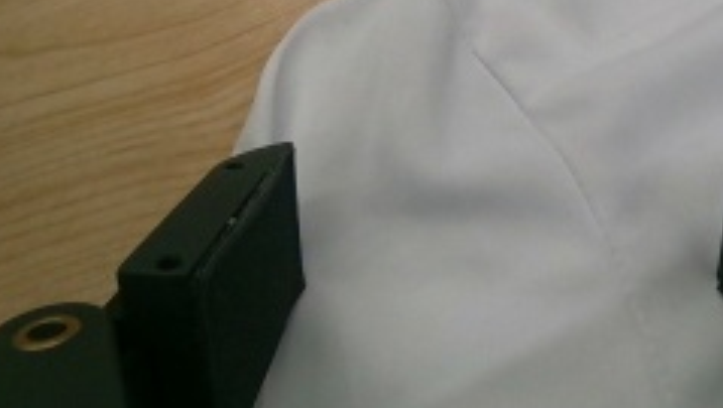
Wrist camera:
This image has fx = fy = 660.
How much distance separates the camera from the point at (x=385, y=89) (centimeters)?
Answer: 12.2
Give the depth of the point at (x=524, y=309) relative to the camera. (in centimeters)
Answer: 10.1
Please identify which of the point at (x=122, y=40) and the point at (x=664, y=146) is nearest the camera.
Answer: point at (x=664, y=146)
